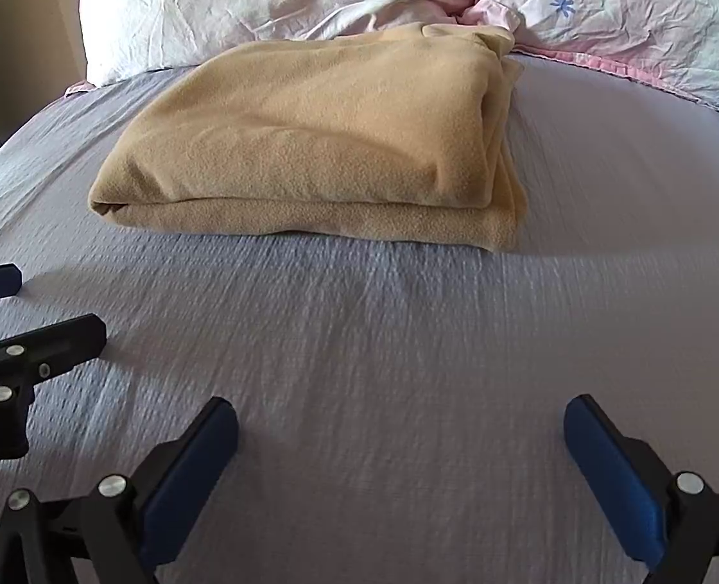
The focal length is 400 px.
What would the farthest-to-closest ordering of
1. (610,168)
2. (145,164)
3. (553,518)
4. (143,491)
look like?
(610,168)
(145,164)
(553,518)
(143,491)

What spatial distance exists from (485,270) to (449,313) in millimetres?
27

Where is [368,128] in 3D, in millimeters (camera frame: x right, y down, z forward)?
(2, -60, 138)

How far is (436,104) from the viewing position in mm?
130

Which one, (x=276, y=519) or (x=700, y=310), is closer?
(x=276, y=519)

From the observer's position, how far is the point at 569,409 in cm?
10.3

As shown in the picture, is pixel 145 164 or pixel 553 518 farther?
pixel 145 164

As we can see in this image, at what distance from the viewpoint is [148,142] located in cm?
15.5

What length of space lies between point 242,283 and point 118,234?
98mm

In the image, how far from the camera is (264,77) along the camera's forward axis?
18.3 cm

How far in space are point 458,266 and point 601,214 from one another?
9.0 cm

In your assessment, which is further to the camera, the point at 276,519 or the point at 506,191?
the point at 506,191

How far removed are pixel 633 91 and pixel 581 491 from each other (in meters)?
0.40

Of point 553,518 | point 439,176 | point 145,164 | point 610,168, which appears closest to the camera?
point 553,518

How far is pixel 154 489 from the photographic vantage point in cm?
6.9

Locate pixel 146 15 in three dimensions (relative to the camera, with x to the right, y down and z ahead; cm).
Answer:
(-26.3, -32.4, 33.2)

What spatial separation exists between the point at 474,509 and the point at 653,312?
0.364ft

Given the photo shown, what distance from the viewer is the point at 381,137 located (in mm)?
133

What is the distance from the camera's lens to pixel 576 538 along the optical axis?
86mm

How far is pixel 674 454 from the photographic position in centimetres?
9.4

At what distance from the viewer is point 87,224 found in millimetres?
203

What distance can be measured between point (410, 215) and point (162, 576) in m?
0.15

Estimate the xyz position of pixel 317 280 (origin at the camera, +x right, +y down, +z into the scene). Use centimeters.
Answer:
(-1.7, -0.5, 15.7)
